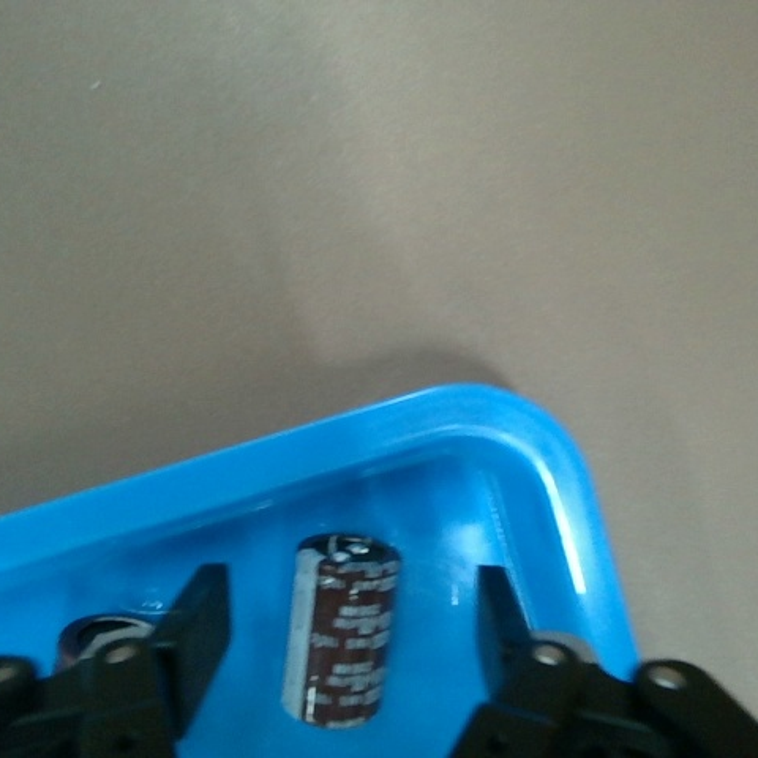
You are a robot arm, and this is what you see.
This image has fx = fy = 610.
The true width of the dark brown electrolytic capacitor near (349, 627) is 2.8 centimetres.
A ruler laid along the dark brown electrolytic capacitor near (349, 627) would read about 5.2 centimetres.
